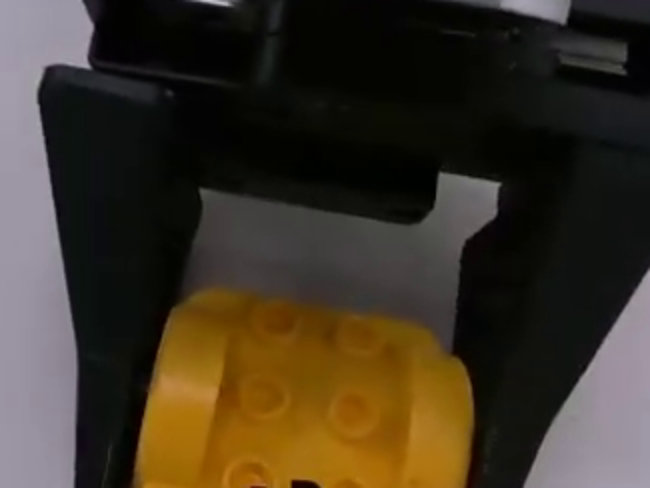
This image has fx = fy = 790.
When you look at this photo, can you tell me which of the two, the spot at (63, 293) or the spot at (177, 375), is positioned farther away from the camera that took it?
The spot at (63, 293), it's more distant.
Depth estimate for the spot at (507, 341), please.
It's roughly 5.2in from the lens.
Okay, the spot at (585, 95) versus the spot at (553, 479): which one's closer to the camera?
Closer: the spot at (585, 95)
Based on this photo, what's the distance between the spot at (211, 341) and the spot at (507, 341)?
2.0in or so.
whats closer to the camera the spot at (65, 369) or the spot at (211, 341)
The closer one is the spot at (211, 341).
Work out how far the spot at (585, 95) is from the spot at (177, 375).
My estimate is 3.1in.
